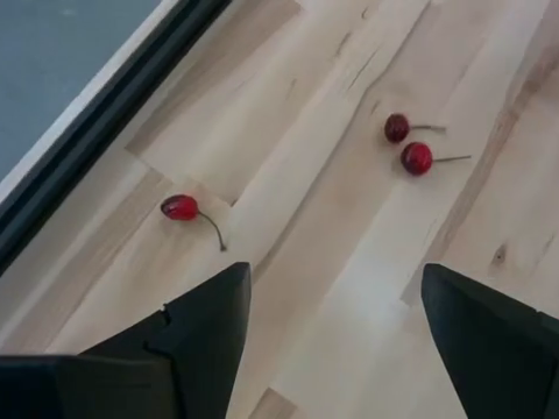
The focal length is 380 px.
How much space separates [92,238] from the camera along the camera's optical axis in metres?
0.263

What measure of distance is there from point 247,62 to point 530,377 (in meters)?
0.277

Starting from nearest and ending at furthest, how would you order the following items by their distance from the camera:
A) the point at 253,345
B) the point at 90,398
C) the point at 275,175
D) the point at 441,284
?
the point at 90,398 < the point at 441,284 < the point at 253,345 < the point at 275,175

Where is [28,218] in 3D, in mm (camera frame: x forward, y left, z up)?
(250, 160, -6)

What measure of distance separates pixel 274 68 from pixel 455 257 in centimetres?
19.5

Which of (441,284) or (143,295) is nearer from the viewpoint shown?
(441,284)

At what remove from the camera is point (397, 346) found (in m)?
0.251

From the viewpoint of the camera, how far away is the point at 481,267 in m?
0.262

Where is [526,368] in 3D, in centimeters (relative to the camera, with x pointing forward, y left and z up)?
(6.1, -4.2, -2.7)

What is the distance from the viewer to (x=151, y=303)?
255mm

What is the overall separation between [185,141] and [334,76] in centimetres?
12.3

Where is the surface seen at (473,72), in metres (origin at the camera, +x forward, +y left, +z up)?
(0.292, -0.155, 0.110)

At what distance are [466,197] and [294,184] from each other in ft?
0.422

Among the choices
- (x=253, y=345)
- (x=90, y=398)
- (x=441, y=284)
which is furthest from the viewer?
(x=253, y=345)

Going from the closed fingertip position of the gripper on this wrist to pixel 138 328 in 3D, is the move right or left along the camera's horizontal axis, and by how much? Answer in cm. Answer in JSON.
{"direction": "left", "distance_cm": 4.2}

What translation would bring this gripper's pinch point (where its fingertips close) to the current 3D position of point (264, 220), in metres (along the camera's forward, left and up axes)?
(0.158, 0.027, 0.012)

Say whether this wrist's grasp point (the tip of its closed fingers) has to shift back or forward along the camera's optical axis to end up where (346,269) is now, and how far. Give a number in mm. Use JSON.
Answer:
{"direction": "forward", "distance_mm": 152}

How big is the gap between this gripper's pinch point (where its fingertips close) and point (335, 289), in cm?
15.5

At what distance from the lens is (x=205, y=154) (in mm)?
275

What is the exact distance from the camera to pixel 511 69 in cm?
29.3

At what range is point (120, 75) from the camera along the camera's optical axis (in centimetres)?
26.7

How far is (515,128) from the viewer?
0.283 metres

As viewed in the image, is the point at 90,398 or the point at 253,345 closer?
the point at 90,398

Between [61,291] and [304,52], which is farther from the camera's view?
[304,52]

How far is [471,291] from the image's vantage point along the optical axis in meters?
0.082

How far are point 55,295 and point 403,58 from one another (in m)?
0.304

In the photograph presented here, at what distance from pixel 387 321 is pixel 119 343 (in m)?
0.223
